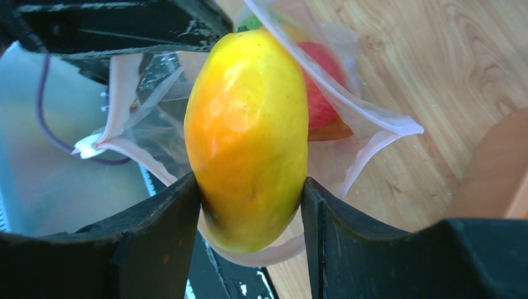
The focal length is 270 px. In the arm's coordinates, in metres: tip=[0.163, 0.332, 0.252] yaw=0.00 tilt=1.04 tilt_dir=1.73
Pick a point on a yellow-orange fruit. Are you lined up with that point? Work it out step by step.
Yellow-orange fruit: pixel (249, 124)
Spot straight below the gripper: (250, 180)
Gap right in the picture ≈ 0.015 m
Gap up in the picture ≈ 0.021 m
Picture right, in the arm's axes = (cos(yaw), sin(yaw)) = (cos(0.00), sin(0.00)) = (1.000, 0.000)
Picture up, in the arm's axes = (-sin(yaw), cos(yaw)) = (0.000, 1.000)
Move = gap right × picture right + gap up × picture up = 0.015 × (1.000, 0.000) + 0.021 × (0.000, 1.000) = (0.015, 0.021) m
New position = tip + move = (0.163, 0.332) + (0.015, 0.021) = (0.178, 0.353) m
Distance to move = √(0.015² + 0.021²) = 0.026 m
Lined up (within 0.02 m)? 0.026 ≥ 0.02, so no
